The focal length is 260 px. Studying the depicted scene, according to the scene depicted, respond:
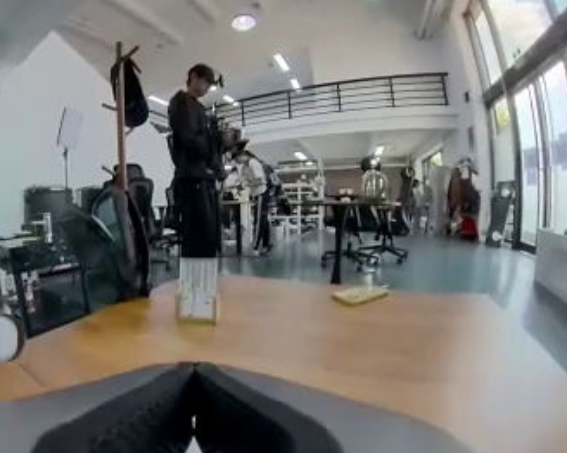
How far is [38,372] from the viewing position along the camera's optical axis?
10.41 inches

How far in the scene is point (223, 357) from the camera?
0.426 meters

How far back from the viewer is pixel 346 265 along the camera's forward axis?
3.048 m

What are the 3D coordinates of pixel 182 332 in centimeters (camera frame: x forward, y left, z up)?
(49.5, 20.3, -22.8)

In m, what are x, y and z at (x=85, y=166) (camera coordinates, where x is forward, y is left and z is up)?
(2.888, 2.692, 0.893)

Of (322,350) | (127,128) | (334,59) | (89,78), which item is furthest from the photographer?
(334,59)

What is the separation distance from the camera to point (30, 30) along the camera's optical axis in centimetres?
127.5

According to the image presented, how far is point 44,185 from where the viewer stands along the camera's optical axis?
2.151 m

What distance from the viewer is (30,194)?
6.344 feet

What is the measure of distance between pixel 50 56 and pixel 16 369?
156.68 inches

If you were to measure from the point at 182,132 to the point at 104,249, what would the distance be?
1.124m

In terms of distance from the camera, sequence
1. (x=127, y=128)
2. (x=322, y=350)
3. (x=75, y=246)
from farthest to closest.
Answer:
(x=127, y=128) > (x=75, y=246) > (x=322, y=350)

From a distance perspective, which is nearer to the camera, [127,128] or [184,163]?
[127,128]

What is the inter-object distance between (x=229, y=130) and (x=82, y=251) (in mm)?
1349

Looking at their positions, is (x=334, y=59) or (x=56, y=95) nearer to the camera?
(x=56, y=95)

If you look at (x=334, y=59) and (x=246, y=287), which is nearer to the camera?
(x=246, y=287)

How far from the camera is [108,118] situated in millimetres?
3318

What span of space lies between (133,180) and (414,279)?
2848 millimetres

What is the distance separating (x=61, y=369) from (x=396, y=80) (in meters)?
6.922

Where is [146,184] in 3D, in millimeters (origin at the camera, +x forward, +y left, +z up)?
(2224, 1280, 423)

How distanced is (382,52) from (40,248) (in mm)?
6893

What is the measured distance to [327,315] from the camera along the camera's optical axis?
0.637m

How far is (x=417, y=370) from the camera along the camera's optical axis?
411mm
